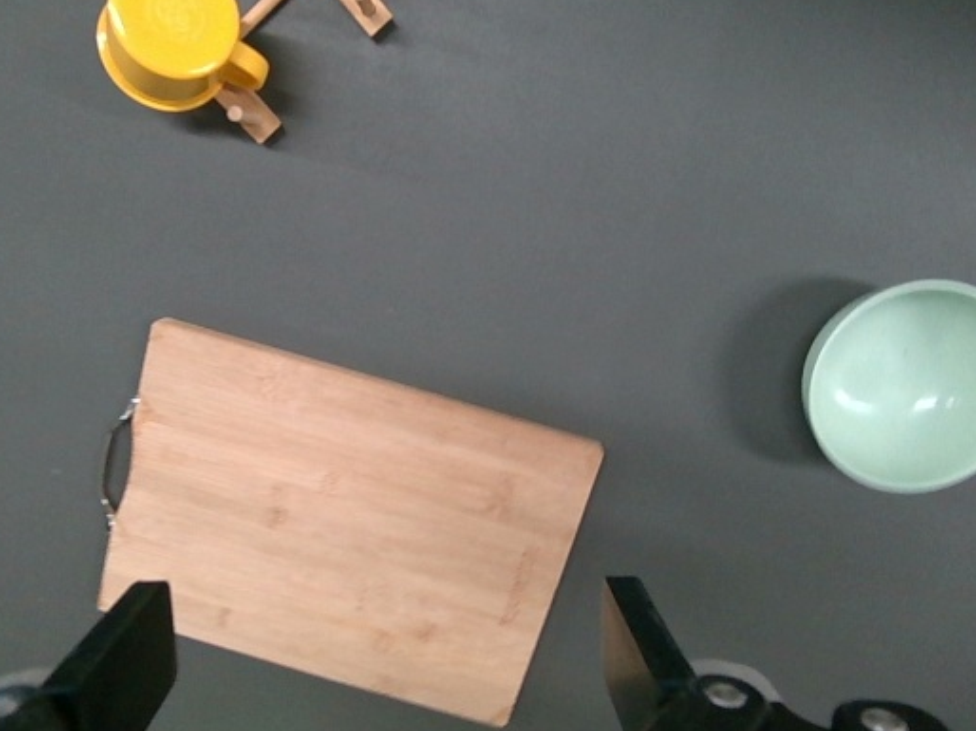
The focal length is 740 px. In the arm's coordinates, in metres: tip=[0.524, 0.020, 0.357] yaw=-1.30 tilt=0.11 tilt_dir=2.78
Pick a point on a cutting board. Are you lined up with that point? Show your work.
Cutting board: at (352, 528)
Going straight down, the gripper lands at: (456, 343)
Gap right in the picture ≈ -0.079 m
Gap up in the picture ≈ -0.138 m
Picture right, in the arm's axes = (cos(yaw), sin(yaw)) = (cos(-1.30), sin(-1.30)) = (0.267, -0.964)
Picture up, in the arm's axes = (-sin(yaw), cos(yaw)) = (0.964, 0.267)
Move = gap right * picture right + gap up * picture up = -0.079 * (0.267, -0.964) + (-0.138) * (0.964, 0.267) = (-0.154, 0.039) m
Goal = tip + move = (0.524, 0.020) + (-0.154, 0.039) = (0.370, 0.059) m
Length of the move = sqrt((-0.154)^2 + 0.039^2) = 0.159 m
Lined up (within 0.02 m)? 0.159 >= 0.02, so no
